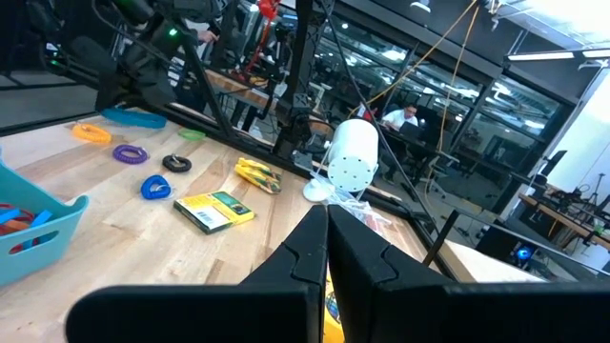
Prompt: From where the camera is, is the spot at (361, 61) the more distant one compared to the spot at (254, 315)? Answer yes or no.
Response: Yes

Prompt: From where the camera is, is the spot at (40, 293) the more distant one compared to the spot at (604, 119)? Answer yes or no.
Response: No

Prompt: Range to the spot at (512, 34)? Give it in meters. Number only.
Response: 3.60

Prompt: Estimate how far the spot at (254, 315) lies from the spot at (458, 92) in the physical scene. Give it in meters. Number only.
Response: 4.29

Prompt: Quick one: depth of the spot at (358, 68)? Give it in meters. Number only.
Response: 3.80

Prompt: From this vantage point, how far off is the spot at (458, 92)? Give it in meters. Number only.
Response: 3.76

